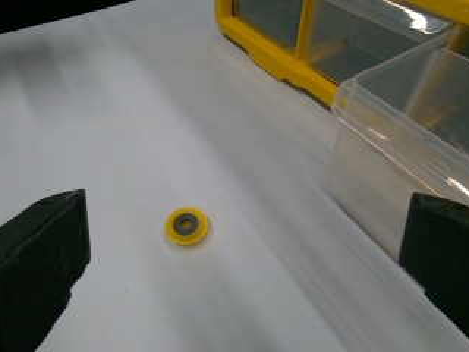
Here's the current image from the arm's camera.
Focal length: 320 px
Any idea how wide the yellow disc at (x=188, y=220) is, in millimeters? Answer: 29 millimeters.
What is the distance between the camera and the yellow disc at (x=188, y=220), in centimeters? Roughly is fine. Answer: 23 centimeters.
